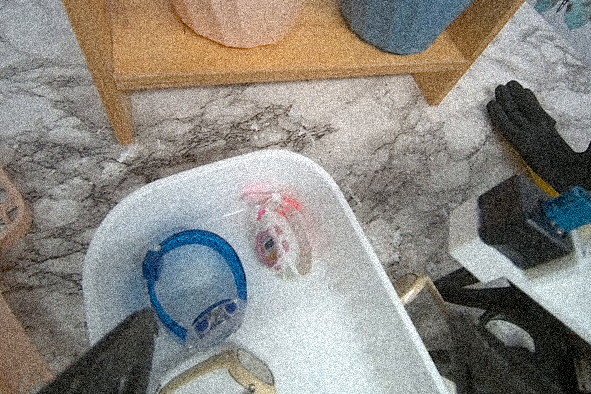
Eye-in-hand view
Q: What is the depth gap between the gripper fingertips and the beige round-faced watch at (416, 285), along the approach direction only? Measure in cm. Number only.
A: 10.8
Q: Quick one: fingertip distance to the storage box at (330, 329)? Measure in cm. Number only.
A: 16.5
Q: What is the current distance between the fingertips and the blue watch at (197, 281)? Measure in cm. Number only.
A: 16.0
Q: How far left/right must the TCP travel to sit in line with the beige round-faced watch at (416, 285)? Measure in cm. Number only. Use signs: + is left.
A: -9.2
